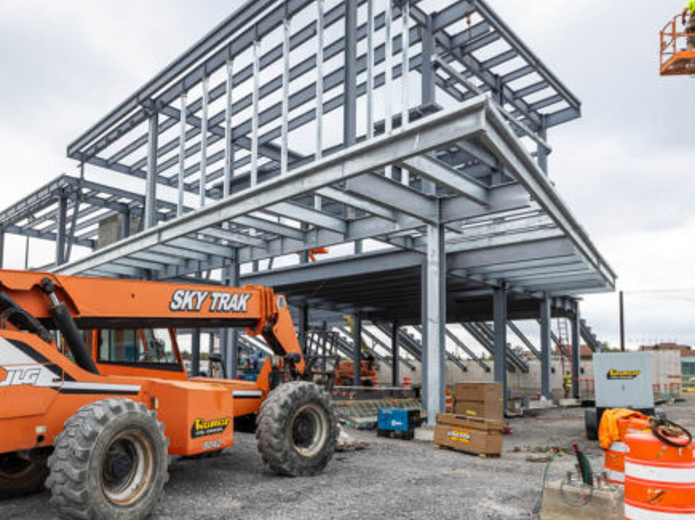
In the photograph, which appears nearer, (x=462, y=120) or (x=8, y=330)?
(x=8, y=330)

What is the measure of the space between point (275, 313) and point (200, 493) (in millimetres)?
2572

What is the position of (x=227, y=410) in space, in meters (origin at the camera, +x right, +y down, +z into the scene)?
(-1.43, 1.78, 6.41)

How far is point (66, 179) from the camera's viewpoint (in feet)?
61.8

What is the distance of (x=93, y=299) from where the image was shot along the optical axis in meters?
5.59

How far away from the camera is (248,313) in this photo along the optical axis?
734 cm

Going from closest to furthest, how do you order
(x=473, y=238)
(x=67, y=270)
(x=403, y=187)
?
(x=403, y=187) → (x=473, y=238) → (x=67, y=270)

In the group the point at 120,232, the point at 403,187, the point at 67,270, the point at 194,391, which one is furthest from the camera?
the point at 120,232

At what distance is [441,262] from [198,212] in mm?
5162

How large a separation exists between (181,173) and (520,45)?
8026 mm

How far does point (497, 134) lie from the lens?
7.98m

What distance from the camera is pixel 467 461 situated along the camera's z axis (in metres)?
8.89

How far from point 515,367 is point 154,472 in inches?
1066

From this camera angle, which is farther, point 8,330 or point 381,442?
point 381,442

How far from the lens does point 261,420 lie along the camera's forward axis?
22.0ft

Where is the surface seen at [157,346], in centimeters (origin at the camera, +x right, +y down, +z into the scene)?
(-245, 112, 692)

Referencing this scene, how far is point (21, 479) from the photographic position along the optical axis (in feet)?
19.0

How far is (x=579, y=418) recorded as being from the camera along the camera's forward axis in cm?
1734

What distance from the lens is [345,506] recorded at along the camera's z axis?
570 centimetres

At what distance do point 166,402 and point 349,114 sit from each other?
19.4 feet

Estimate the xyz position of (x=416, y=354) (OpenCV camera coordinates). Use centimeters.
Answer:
(379, 545, 3220)

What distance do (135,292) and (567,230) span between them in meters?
8.78

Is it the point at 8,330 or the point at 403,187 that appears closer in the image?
the point at 8,330
